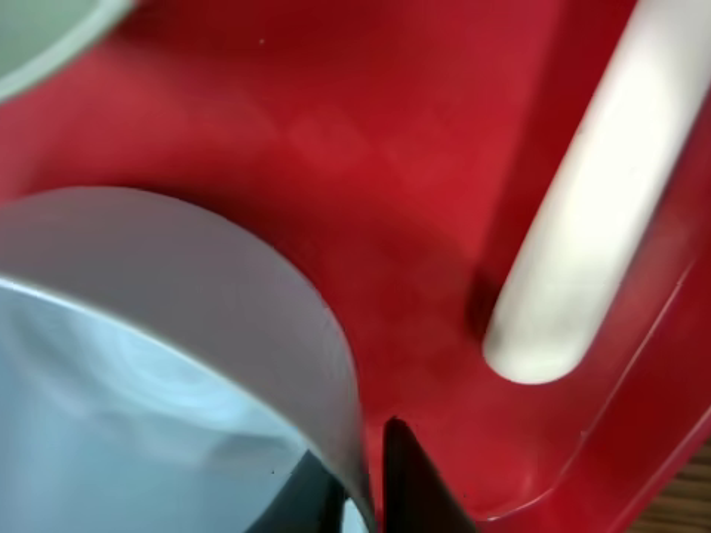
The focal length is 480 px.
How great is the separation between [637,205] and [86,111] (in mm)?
105

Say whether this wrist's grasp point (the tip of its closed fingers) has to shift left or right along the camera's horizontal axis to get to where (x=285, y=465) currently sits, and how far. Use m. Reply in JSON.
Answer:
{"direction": "left", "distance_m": 0.022}

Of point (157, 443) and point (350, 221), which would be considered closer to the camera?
point (350, 221)

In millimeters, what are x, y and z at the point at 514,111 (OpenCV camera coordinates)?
(29, -28, 85)

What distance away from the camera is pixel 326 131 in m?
0.09

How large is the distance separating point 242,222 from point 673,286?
0.304ft

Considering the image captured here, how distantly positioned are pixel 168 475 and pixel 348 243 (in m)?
0.09

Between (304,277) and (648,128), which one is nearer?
(648,128)

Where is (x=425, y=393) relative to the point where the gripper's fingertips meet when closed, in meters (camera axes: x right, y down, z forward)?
(0.017, -0.001, 0.033)

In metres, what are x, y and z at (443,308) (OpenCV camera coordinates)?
(0.021, 0.010, 0.111)

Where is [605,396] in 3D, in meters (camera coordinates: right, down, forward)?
(0.063, 0.033, 0.119)

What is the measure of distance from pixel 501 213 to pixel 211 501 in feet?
0.36

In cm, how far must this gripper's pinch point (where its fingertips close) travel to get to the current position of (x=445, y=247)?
4.3

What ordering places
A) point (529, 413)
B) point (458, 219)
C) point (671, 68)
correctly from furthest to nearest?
point (529, 413)
point (458, 219)
point (671, 68)

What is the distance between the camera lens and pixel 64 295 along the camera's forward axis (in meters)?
0.06

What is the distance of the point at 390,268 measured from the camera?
10.7 centimetres

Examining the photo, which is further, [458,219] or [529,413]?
[529,413]

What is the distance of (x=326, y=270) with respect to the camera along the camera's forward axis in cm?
11.0

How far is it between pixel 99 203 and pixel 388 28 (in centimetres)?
6.1

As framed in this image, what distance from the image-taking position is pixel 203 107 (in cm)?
9.3

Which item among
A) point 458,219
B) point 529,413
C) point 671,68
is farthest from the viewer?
point 529,413

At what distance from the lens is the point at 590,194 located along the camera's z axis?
0.267ft

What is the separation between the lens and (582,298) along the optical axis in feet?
0.31

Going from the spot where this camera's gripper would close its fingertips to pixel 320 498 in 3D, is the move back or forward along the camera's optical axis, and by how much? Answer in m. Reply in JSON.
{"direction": "back", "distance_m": 0.032}

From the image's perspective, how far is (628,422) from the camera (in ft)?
0.38

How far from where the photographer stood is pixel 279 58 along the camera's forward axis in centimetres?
8.6

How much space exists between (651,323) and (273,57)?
97 millimetres
